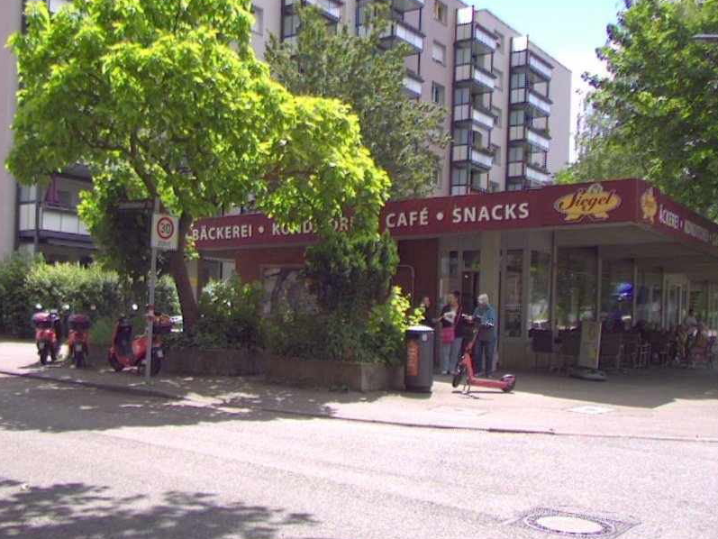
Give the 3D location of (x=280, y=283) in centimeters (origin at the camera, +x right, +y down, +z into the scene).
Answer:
(-218, 37, 2475)

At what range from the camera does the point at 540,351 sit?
2181cm

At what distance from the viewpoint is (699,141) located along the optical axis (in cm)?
2295

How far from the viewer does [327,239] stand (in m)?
19.4

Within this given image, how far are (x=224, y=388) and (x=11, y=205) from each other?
2260 centimetres

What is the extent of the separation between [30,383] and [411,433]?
713cm

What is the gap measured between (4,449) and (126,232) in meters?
11.8

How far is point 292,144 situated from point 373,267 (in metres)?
2.57

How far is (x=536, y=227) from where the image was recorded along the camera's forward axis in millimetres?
21688

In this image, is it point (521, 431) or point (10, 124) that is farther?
point (10, 124)

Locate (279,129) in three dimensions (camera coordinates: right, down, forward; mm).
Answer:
(-1366, -2278, 15271)

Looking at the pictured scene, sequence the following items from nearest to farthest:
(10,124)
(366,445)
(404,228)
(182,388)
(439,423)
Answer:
1. (366,445)
2. (439,423)
3. (182,388)
4. (10,124)
5. (404,228)

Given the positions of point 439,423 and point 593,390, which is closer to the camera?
point 439,423

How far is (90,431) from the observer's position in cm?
988

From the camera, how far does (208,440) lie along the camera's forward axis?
381 inches

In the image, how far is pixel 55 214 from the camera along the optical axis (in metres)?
33.8

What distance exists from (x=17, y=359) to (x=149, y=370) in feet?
13.7

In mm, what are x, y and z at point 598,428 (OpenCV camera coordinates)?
(2983, 1973, 12257)

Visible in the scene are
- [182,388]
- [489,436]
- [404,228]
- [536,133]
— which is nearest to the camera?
[489,436]

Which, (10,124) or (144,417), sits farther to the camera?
(10,124)

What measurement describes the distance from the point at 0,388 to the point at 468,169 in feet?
179

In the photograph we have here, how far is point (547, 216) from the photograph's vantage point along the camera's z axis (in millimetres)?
18353

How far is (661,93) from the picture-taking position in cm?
2326
